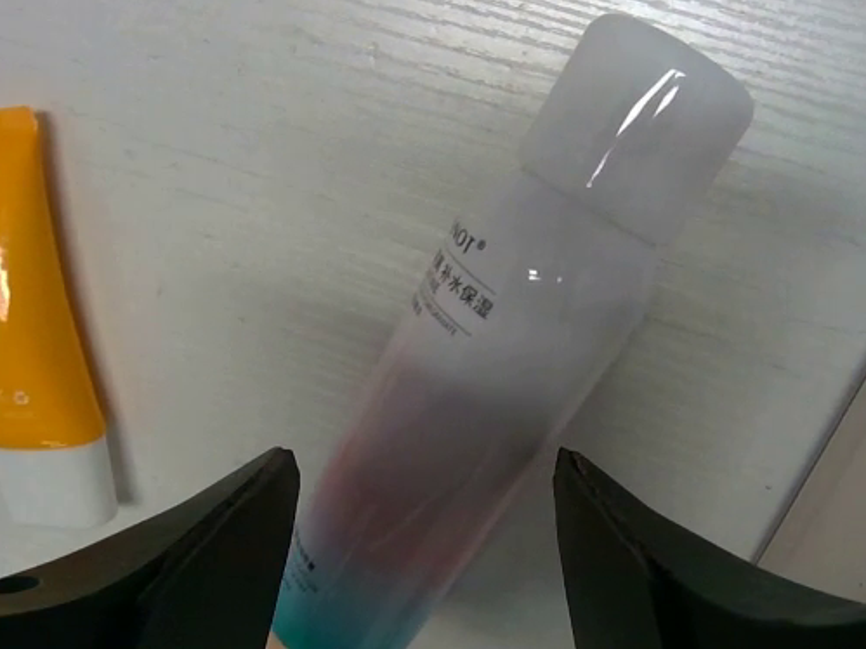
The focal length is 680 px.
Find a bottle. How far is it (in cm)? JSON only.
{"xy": [528, 302], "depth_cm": 12.7}
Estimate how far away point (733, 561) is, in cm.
9.0
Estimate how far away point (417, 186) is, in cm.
16.4
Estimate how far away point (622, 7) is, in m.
0.143
